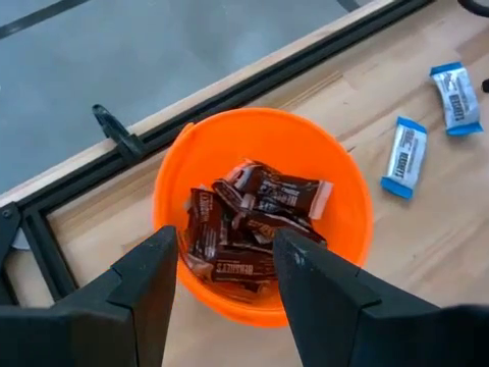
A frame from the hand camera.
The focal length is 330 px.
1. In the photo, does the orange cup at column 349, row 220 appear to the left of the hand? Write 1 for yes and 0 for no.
0
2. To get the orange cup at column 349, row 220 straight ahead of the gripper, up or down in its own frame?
down
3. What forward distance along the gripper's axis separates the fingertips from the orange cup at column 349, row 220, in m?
0.119
